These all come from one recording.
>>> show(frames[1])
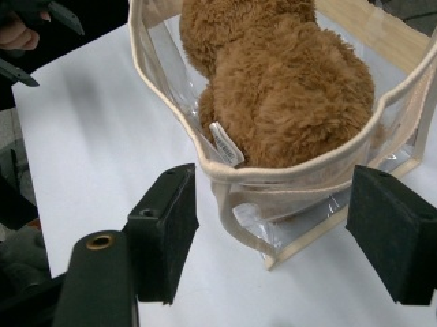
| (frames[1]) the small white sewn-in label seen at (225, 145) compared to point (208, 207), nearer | small white sewn-in label seen at (225, 145) |
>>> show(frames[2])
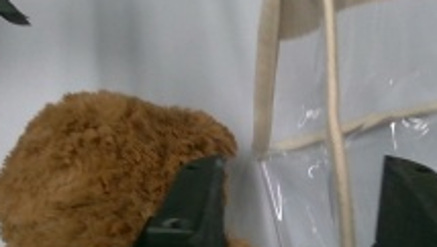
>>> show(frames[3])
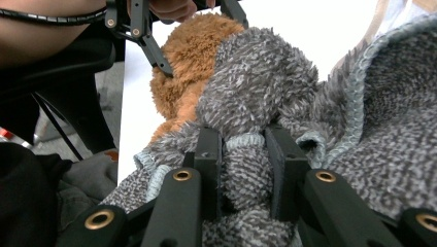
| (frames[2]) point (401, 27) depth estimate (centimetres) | 38.4 |
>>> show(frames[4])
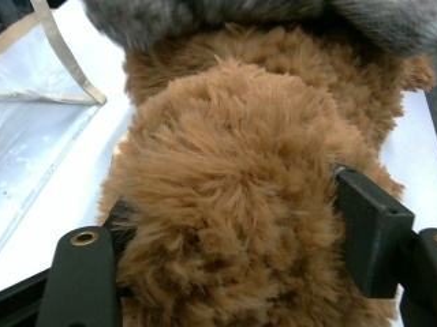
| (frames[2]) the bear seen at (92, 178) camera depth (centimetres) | 22.1 |
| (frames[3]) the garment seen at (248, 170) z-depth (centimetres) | 8.1 |
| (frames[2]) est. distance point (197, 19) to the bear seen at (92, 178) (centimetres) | 23.9 |
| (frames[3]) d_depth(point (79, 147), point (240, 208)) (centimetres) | 113.6 |
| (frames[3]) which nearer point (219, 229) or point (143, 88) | point (219, 229) |
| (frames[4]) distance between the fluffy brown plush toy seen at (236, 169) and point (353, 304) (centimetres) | 5.1 |
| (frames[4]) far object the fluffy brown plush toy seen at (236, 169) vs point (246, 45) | point (246, 45) |
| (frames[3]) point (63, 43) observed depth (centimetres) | 35.7 |
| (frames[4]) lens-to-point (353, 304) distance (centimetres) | 8.3 |
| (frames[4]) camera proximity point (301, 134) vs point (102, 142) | point (301, 134) |
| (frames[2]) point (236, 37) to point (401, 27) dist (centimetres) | 14.6 |
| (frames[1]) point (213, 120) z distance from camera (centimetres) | 27.2 |
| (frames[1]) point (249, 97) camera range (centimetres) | 20.8 |
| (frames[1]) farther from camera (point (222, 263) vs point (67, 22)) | point (67, 22) |
